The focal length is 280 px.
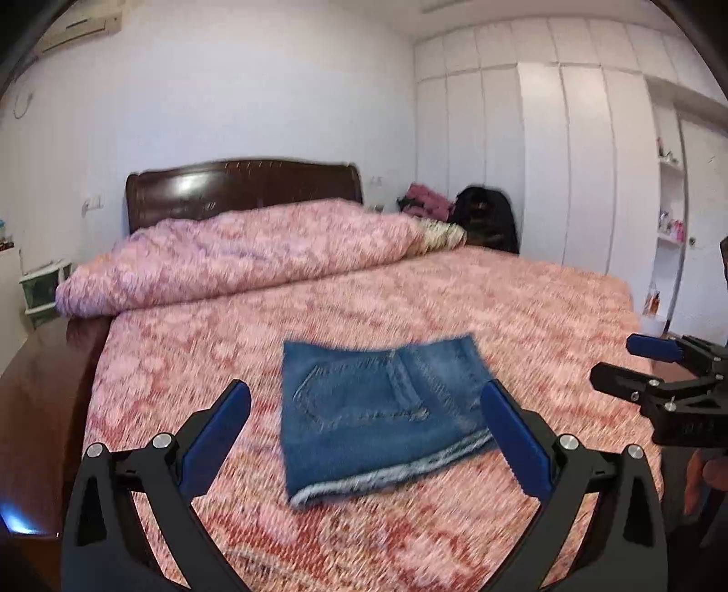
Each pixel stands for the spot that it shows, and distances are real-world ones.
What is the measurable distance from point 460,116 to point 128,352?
3.006 m

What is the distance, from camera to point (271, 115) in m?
1.653

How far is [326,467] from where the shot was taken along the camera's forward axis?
216mm

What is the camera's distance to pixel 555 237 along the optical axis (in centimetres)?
185.1

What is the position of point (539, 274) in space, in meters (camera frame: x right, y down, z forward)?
(0.762, -0.134, 1.036)

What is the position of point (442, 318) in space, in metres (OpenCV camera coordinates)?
(0.173, 0.029, 0.600)

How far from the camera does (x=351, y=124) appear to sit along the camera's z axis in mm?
2098

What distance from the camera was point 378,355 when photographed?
14.96 inches

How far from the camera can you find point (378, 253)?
3.458 feet

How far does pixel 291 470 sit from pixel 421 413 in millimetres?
147

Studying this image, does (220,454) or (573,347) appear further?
(573,347)

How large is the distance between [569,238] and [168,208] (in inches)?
113.35

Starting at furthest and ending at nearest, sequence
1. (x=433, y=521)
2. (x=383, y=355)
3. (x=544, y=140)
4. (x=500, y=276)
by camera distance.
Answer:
1. (x=544, y=140)
2. (x=500, y=276)
3. (x=383, y=355)
4. (x=433, y=521)

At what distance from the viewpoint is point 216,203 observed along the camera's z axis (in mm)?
1526

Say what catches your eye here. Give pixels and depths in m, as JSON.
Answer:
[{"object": "black bag", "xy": [487, 219], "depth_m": 2.032}, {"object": "rolled pink duvet", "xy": [255, 255], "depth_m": 0.833}, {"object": "dark wooden headboard", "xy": [241, 187], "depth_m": 1.619}, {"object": "pink patterned bedspread", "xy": [410, 310], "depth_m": 0.652}, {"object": "blue denim pants", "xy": [378, 410], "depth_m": 0.287}]

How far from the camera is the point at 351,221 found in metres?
1.298

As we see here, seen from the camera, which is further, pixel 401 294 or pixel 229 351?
pixel 401 294

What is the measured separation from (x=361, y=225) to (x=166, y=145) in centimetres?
142.0
